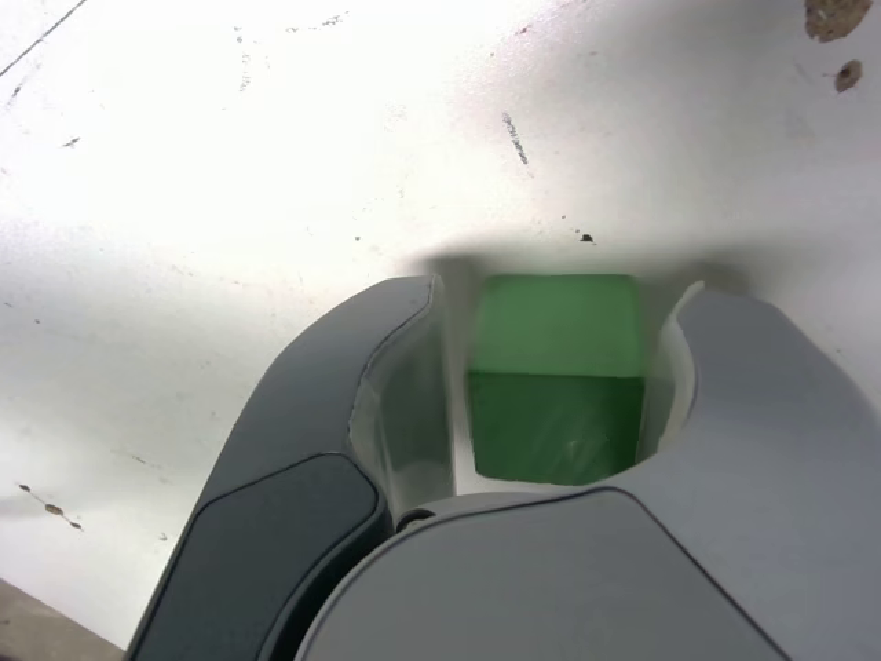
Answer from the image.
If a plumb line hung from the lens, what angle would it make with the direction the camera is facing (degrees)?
40
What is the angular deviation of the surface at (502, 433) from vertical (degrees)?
82
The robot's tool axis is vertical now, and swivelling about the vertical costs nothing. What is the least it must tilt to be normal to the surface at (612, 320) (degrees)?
87
